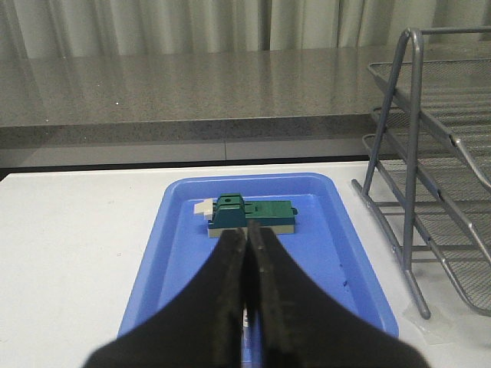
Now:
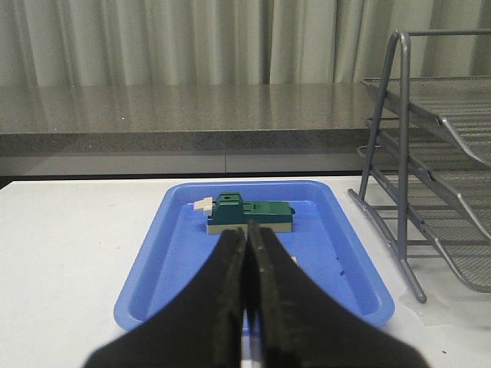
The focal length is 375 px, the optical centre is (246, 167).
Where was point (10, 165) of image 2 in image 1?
[4, 157]
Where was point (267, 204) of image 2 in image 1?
[269, 204]
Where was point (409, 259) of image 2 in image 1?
[413, 265]
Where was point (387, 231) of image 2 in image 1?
[391, 234]
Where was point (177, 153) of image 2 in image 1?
[175, 142]
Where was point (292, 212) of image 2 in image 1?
[295, 213]
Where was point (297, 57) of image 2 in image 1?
[299, 22]
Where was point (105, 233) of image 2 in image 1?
[105, 237]
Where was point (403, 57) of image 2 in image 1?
[415, 57]
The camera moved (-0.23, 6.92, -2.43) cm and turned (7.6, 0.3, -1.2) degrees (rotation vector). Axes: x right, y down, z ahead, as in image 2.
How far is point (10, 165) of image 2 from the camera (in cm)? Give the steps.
In image 1: (4, 157)
Lens distortion: small
Without the rotation = (4, 157) rotated by (-7.6, -0.3, 1.2) degrees = (0, 202)
Disparity in y = 202 - 165 = 37 px
Pixels from centre = 202 - 167 = 35 px
Depth = (focal length * move down - pixels from centre * move ahead) / disparity = (375 * 6.92 - 35 * (-2.43)) / 37 = (2595 - (-85.05)) / 37 = 2680.05 / 37 = 72.4 cm
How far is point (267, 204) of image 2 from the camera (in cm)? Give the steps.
In image 1: (269, 204)
Lens distortion: small
Without the rotation = (269, 204) rotated by (-7.6, -0.3, 1.2) degrees = (266, 256)
Disparity in y = 256 - 204 = 52 px
Pixels from centre = 256 - 167 = 89 px
Depth = (focal length * move down - pixels from centre * move ahead) / disparity = (375 * 6.92 - 89 * (-2.43)) / 52 = (2595 - (-216.27)) / 52 = 2811.27 / 52 = 54.1 cm
